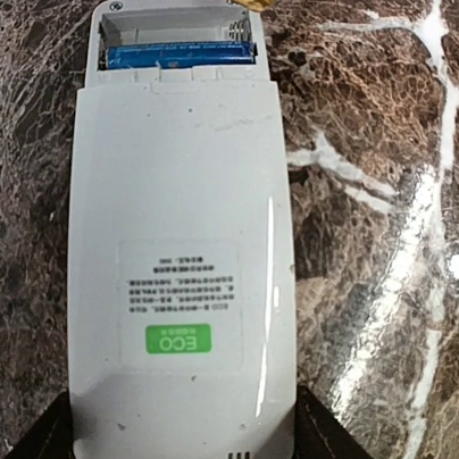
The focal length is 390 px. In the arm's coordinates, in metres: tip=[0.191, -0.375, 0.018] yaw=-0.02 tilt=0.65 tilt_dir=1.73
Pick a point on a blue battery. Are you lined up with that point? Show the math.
Blue battery: at (189, 53)
Going straight down, the gripper lands at: (185, 410)
Gap right in the image ~ 0.005 m
Gap up in the image ~ 0.096 m
Image right, in the arm's axes = (cos(yaw), sin(yaw)) = (cos(-0.02), sin(-0.02)) = (1.000, -0.020)
Image up, in the arm's axes = (-sin(yaw), cos(yaw)) = (0.020, 1.000)
Move = gap right * image right + gap up * image up = 0.005 * (1.000, -0.020) + 0.096 * (0.020, 1.000) = (0.007, 0.096) m
Target = tip + move = (0.191, -0.375) + (0.007, 0.096) = (0.198, -0.279) m
Length of the move = sqrt(0.007**2 + 0.096**2) = 0.096 m
Lined up (within 0.02 m)? 0.096 >= 0.02, so no
